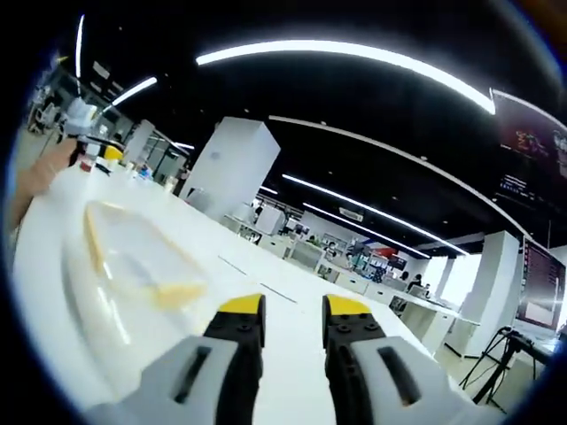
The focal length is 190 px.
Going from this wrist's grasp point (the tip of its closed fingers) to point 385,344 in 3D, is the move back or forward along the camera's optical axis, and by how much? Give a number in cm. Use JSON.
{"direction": "back", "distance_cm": 7.6}

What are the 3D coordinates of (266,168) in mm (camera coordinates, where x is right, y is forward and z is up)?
(-606, 3931, 1004)

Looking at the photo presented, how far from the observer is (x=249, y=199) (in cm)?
377.0

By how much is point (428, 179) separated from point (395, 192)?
0.978 meters

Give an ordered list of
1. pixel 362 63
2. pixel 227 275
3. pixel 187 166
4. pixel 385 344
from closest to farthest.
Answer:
1. pixel 385 344
2. pixel 227 275
3. pixel 362 63
4. pixel 187 166

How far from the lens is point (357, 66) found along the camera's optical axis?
149.9cm

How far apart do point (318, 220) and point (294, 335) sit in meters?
4.735

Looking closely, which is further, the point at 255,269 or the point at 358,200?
the point at 358,200

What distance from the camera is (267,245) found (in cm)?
259.6

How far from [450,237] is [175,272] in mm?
5868

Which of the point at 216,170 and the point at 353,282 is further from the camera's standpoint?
the point at 216,170

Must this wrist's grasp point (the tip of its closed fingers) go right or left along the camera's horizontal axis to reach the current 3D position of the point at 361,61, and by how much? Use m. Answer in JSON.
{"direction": "right", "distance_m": 0.718}

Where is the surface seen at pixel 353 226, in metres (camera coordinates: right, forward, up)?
(1.568, 4.730, -0.297)

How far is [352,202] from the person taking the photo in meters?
4.652

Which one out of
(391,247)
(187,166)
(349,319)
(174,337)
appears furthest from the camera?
(391,247)

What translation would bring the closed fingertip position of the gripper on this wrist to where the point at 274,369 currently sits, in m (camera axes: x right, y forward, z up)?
(-0.036, 0.044, -0.138)

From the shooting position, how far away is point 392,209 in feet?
14.044

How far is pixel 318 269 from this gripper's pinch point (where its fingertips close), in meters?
2.339

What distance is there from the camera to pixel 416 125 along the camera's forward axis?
1827 millimetres

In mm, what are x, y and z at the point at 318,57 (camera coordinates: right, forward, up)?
(280, 1568, 1829)

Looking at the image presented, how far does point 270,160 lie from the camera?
399.3cm

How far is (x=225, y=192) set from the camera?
118.18 inches

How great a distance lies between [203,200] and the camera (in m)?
2.024

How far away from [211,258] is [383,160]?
319.5 cm

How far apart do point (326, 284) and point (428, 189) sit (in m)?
3.167

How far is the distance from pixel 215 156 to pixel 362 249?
4208mm

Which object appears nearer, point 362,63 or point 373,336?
point 373,336
